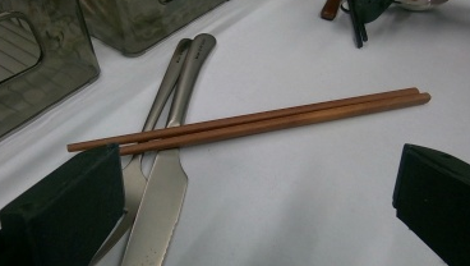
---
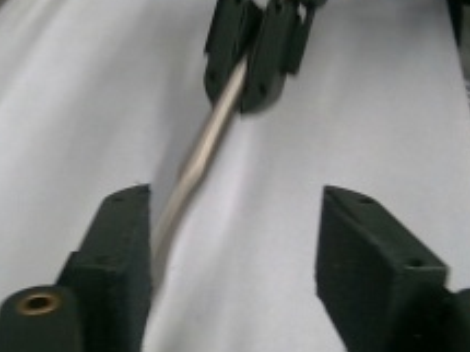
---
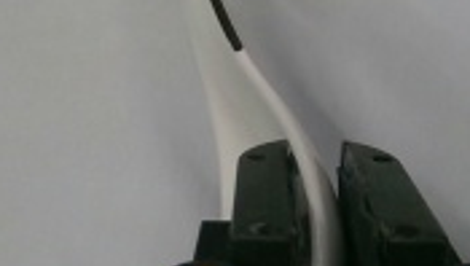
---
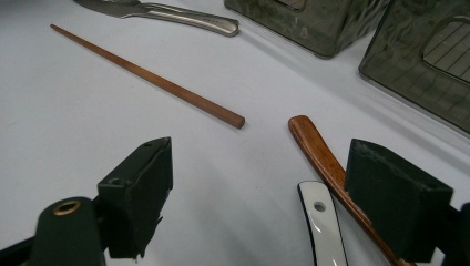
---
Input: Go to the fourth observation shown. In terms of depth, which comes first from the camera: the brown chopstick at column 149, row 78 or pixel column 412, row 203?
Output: pixel column 412, row 203
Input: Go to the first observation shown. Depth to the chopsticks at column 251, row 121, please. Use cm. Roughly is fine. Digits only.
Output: 18
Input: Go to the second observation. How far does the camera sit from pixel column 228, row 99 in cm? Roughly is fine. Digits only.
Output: 17
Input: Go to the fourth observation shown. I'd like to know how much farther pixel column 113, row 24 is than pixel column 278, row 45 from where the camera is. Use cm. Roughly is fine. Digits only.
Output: 4
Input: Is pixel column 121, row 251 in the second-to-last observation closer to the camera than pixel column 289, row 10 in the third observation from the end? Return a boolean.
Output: true
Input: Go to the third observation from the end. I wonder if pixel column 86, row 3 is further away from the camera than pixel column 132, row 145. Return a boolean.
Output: true
